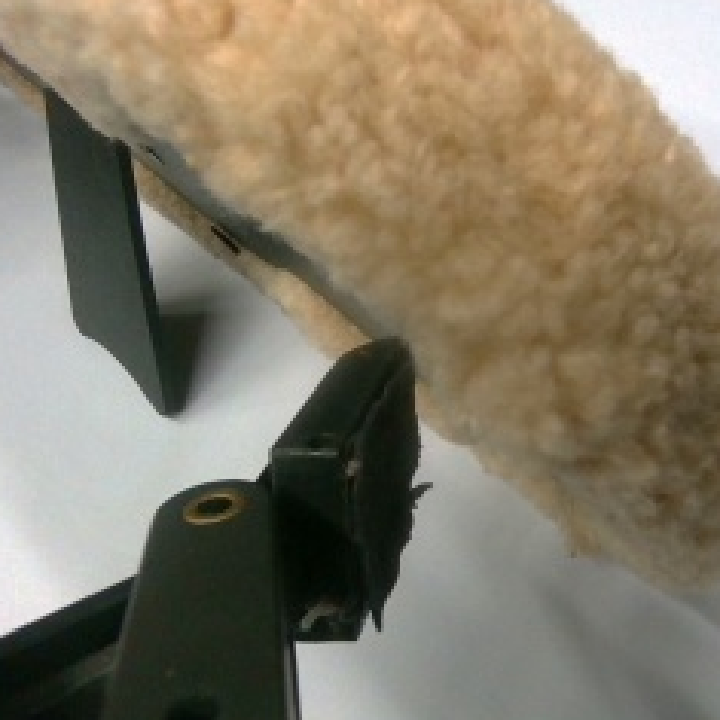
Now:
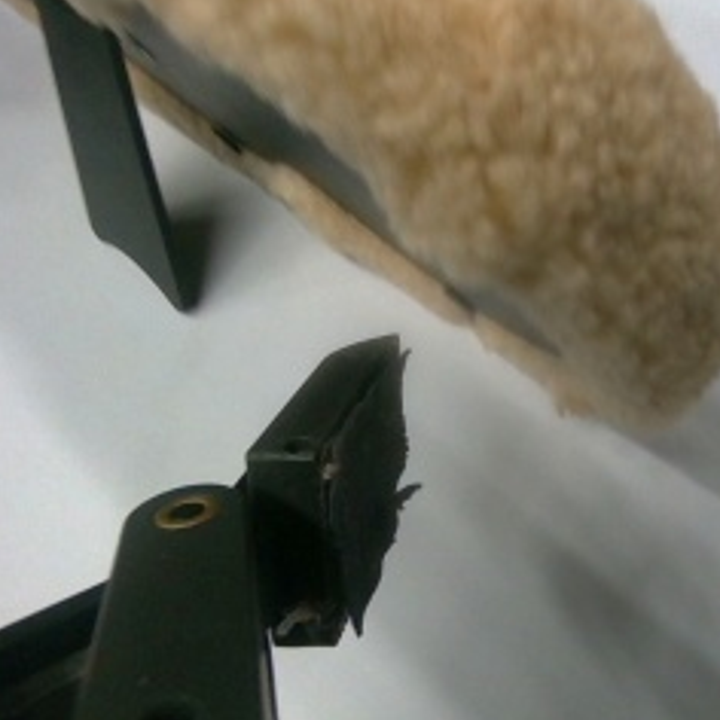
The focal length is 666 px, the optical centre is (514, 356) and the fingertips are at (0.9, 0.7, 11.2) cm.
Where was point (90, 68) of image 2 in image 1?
[94, 168]
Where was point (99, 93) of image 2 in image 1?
[102, 194]
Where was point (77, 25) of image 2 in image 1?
[84, 131]
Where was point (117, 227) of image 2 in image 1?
[102, 323]
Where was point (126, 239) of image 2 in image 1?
[111, 337]
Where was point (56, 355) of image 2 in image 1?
[23, 457]
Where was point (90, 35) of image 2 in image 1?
[96, 141]
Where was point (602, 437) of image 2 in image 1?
[614, 575]
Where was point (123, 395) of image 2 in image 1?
[93, 505]
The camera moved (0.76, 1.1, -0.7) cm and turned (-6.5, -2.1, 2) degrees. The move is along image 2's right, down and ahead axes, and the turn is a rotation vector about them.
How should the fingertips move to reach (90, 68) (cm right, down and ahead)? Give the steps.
Match in image 1: (94, 168)
Lens distortion: small
Corrected for the turn = (94, 168) rotated by (6.5, 2.1, -2) degrees = (105, 104)
Disparity in y = 104 - 68 = 36 px
Pixels from centre = 104 - 356 = -252 px
Depth = (focal length × move down - pixels from centre × move ahead) / disparity = (666 × 1.1 - (-252) × (-0.7)) / 36 = (732.6 - 176.4) / 36 = 556.2 / 36 = 15.5 cm
Right of the camera ≈ -10.0 cm
Down from the camera ≈ -6.8 cm
Offset = (right, down, depth) - fingertips = (-10.0, -6.8, 15.5) - (0.9, 0.7, 11.2) = (-10.9, -7.5, 4.3) cm
Between the fingers? no
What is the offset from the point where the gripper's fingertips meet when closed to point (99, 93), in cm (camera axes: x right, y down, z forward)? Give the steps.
Match in image 1: (102, 194)
Lens distortion: small
Corrected for the turn = (102, 194) rotated by (6.5, 2.1, -2) degrees = (115, 130)
Disparity in y = 130 - 93 = 37 px
Pixels from centre = 130 - 356 = -226 px
Depth = (focal length × move down - pixels from centre × move ahead) / disparity = (666 × 1.1 - (-226) × (-0.7)) / 37 = (732.6 - 158.2) / 37 = 574.4 / 37 = 15.5 cm
Right of the camera ≈ -9.8 cm
Down from the camera ≈ -6.2 cm
Offset = (right, down, depth) - fingertips = (-9.8, -6.2, 15.5) - (0.9, 0.7, 11.2) = (-10.7, -6.9, 4.3) cm
Between the fingers? no
